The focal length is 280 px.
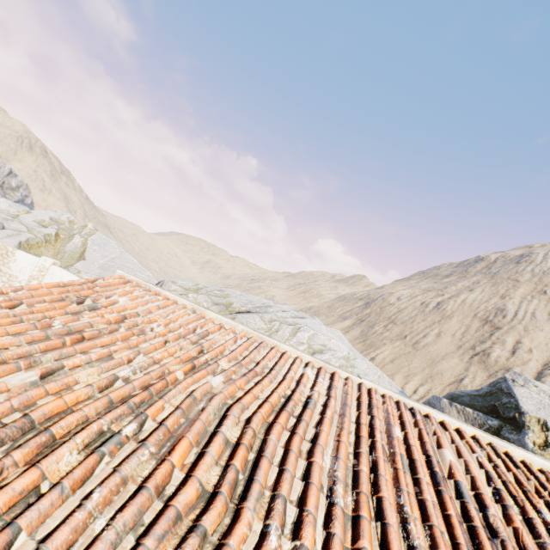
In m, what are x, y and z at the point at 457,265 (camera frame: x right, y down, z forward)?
(48.68, -2.41, 73.31)

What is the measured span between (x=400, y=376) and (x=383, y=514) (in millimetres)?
33249

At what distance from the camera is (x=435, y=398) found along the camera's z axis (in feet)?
43.8

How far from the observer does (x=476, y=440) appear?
338cm

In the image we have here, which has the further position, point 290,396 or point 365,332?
point 365,332

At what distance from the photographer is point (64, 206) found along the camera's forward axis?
66312mm

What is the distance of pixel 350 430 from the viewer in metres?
2.86

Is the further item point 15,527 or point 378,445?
point 378,445

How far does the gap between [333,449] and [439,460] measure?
48.8 inches

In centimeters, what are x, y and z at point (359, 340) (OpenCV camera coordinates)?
(1291, 1003, 4194)

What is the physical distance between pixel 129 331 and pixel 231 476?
6.73 ft

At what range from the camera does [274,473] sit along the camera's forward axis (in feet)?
6.81

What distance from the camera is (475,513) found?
88.1 inches

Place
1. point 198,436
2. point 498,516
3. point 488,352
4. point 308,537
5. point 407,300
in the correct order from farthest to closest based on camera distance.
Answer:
point 407,300 > point 488,352 > point 498,516 > point 198,436 > point 308,537

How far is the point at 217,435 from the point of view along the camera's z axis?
217 cm

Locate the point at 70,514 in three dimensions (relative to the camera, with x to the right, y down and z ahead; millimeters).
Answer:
(-1050, 1232, 1415)

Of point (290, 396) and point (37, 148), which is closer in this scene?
point (290, 396)

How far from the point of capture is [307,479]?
81.5 inches

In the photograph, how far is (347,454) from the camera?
8.27ft

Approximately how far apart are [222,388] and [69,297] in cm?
241

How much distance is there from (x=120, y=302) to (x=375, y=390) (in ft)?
12.3

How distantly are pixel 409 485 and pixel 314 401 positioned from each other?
1.08 m

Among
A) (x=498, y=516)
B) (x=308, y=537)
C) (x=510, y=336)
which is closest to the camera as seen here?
(x=308, y=537)
